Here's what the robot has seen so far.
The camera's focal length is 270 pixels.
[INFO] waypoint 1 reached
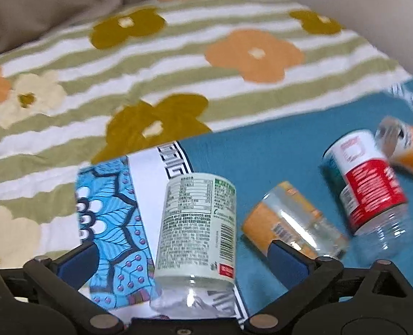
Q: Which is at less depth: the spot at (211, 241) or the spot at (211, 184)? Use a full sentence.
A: Of the spot at (211, 241) and the spot at (211, 184), the one in front from the camera's view is the spot at (211, 241).
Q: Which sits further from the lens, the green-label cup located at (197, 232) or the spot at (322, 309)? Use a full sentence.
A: Of the spot at (322, 309) and the green-label cup located at (197, 232), the one farther from the camera is the green-label cup located at (197, 232).
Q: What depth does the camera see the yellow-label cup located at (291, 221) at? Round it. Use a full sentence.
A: The distance from the camera to the yellow-label cup located at (291, 221) is 0.19m.
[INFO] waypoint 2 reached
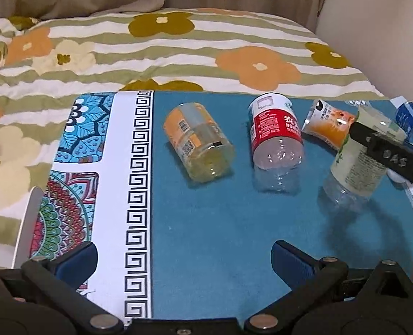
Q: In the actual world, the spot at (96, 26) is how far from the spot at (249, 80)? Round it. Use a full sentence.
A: The distance separating the spot at (96, 26) and the spot at (249, 80) is roughly 0.67m.
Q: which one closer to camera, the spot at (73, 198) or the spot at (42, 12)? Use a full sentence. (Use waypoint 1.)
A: Between the spot at (73, 198) and the spot at (42, 12), the one closer to the camera is the spot at (73, 198).
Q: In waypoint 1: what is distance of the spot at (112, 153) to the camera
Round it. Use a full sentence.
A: From where the picture was taken, the spot at (112, 153) is about 0.54m away.
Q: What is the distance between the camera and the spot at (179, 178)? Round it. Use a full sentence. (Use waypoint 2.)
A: From the lens, the spot at (179, 178) is about 0.32m away.
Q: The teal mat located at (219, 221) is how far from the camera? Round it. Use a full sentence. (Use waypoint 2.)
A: The range from the camera to the teal mat located at (219, 221) is 0.29m.
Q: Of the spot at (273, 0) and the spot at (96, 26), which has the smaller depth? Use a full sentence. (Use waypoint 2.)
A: From the camera's viewpoint, the closer of the spot at (273, 0) and the spot at (96, 26) is the spot at (96, 26).
